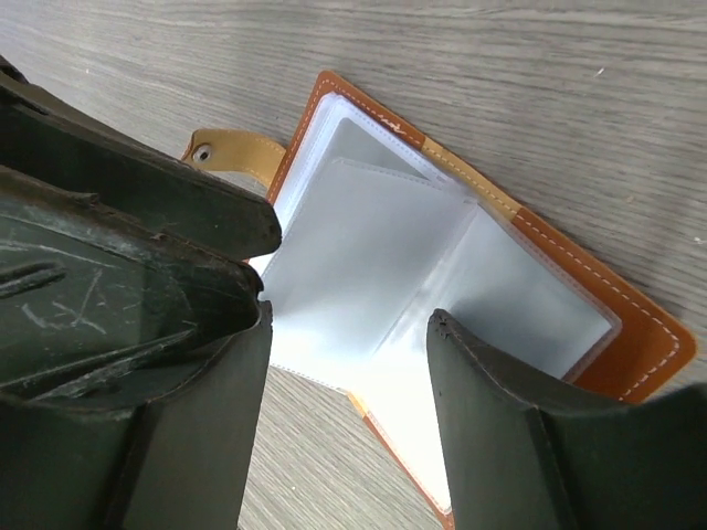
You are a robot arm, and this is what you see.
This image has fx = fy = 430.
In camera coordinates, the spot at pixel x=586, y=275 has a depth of 123 mm.
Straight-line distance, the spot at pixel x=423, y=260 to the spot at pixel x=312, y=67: 98 mm.
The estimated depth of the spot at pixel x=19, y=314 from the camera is 79 mm.
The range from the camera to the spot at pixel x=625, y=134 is 118 mm.
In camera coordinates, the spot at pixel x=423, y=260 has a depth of 153 mm.
